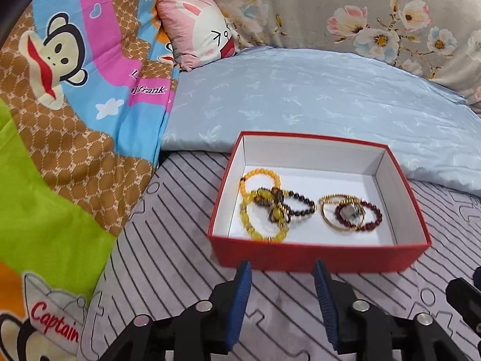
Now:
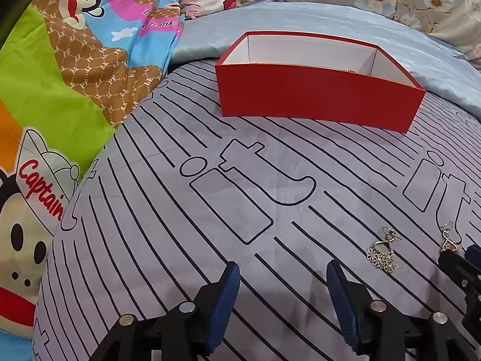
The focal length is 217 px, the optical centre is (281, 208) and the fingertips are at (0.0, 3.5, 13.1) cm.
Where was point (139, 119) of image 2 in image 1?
[135, 249]
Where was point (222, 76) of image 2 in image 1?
[217, 245]
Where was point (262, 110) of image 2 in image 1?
[261, 267]
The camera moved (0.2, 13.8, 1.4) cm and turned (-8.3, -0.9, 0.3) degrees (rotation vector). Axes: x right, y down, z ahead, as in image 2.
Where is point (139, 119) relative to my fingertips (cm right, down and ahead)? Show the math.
Same point in image 1: (135, 249)
Lens distortion: too large to triangulate
Estimated depth ≈ 22.7 cm
Right of the camera ≈ -18.9 cm
Down from the camera ≈ -11.8 cm
From the fingertips = (right, down, depth) - fingertips = (-18.9, -11.8, 22.7) - (0.0, 3.5, 13.1) = (-18.9, -15.3, 9.6) cm
Would closing now pinch that exact spot? no
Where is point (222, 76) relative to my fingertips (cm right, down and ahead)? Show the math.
Same point in image 1: (217, 245)
Lens distortion: too large to triangulate
Estimated depth ≈ 18.4 cm
Right of the camera ≈ -5.9 cm
Down from the camera ≈ -13.2 cm
From the fingertips = (right, down, depth) - fingertips = (-5.9, -13.2, 18.4) - (0.0, 3.5, 13.1) = (-5.9, -16.7, 5.3) cm
Would closing now pinch that exact spot? no
